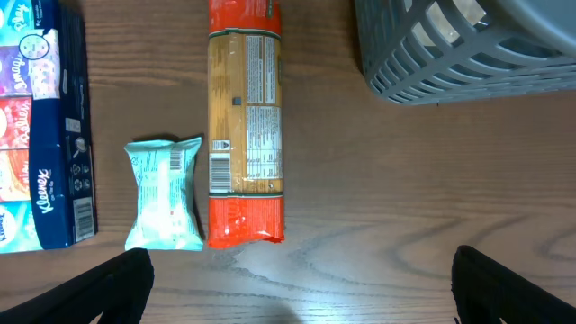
The small teal packet seen at (165, 193), left or right of the fingertips, and how much?
Left 13.5 cm

Along the gripper's forward direction, how far do the fingertips have left to the blue Kleenex tissue pack?
Around 20.8 cm

Q: lateral offset of the blue Kleenex tissue pack from the end effector's fingertips.
Left 24.9 cm

Would the gripper have to move left or right to meet the long orange-red packet seen at (246, 125)?
Left

Along the approach vector, what's the offset from the TCP to the long orange-red packet seen at (246, 125)?
Around 23.3 cm

